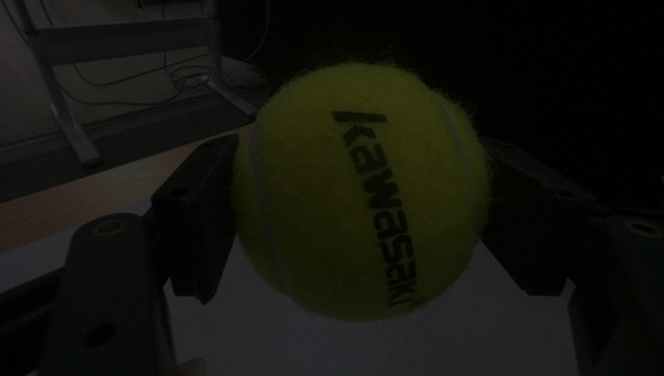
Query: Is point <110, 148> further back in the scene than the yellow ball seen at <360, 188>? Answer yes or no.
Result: yes
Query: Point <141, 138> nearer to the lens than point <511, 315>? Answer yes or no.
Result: no
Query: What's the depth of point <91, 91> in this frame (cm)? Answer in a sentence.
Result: The camera is separated from point <91, 91> by 182.3 cm.
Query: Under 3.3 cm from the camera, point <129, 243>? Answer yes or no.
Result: no
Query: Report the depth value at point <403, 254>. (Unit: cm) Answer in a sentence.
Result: The image puts point <403, 254> at a depth of 7.9 cm.
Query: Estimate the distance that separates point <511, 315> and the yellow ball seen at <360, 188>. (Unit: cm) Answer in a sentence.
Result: The distance from point <511, 315> to the yellow ball seen at <360, 188> is 34.6 cm.
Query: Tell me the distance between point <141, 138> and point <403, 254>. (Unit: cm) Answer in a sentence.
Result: The real-world distance between point <141, 138> and point <403, 254> is approximately 177.8 cm.
